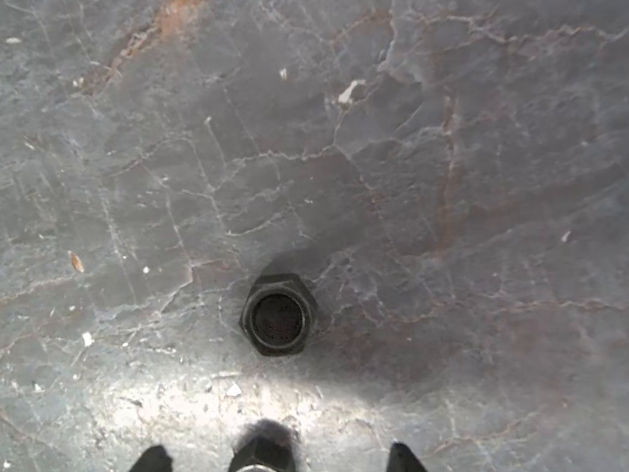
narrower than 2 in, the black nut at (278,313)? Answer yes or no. yes
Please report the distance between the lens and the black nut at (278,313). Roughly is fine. 5 in
